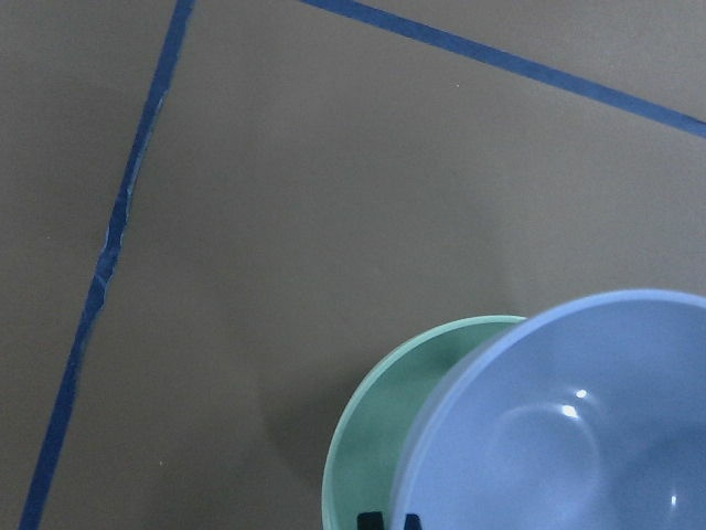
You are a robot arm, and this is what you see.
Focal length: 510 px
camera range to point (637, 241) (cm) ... 29.9
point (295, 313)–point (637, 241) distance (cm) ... 20.2
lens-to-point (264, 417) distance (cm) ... 27.6
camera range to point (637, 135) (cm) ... 29.9
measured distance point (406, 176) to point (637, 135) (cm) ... 14.0
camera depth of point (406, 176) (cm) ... 28.4
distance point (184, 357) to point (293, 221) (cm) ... 9.2
